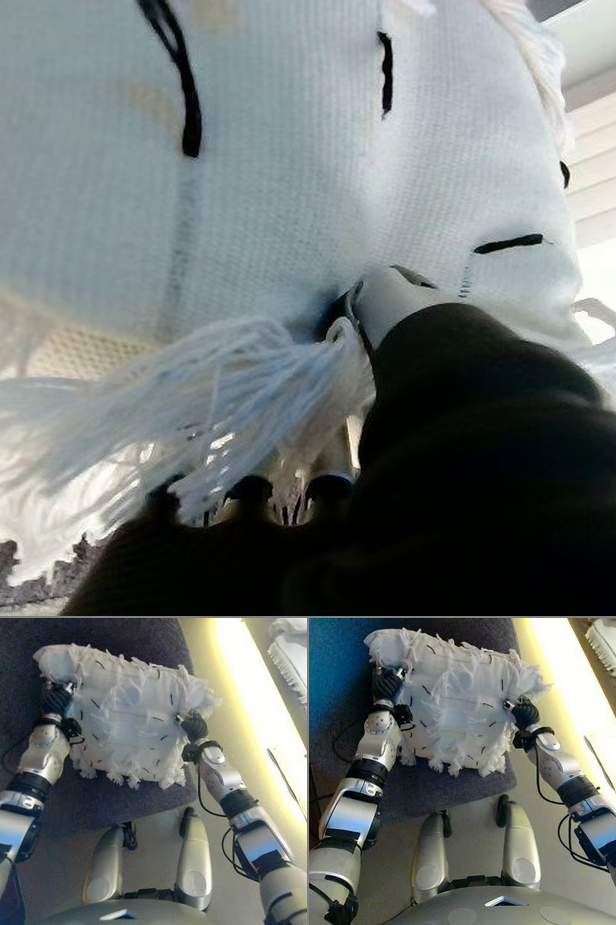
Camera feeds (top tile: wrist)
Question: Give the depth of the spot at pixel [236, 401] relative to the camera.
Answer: 91 millimeters

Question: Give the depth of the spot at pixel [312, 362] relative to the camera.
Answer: 93 millimeters

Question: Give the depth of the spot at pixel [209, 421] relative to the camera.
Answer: 90 millimeters

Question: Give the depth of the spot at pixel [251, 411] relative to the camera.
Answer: 91 millimeters

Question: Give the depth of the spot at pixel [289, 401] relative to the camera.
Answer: 92 millimeters

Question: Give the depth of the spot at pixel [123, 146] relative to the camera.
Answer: 93 millimeters

